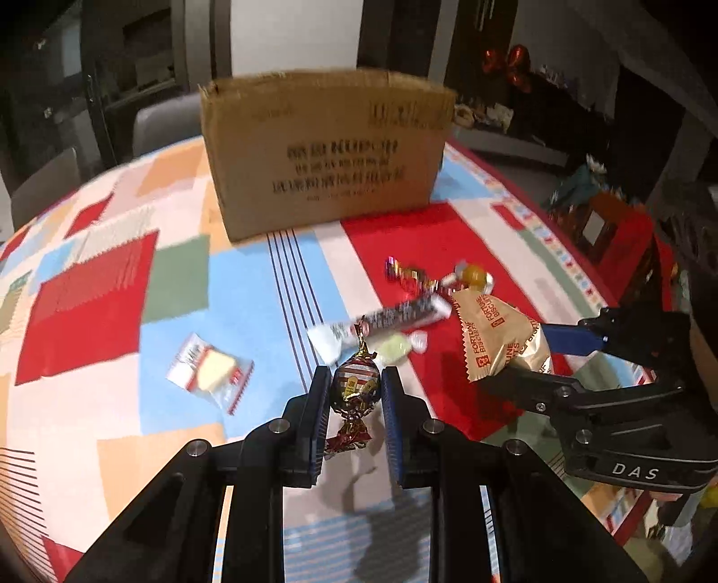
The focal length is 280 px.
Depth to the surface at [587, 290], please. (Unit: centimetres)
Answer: ~27.3 centimetres
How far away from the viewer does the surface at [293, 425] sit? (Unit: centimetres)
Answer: ~8.2 centimetres
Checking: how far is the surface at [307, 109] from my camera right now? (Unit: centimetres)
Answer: ~17.5 centimetres
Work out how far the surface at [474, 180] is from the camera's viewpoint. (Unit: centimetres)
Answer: ~39.6 centimetres
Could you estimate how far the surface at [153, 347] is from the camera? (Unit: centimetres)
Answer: ~18.5 centimetres
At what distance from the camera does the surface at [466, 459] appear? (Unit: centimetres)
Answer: ~6.3 centimetres
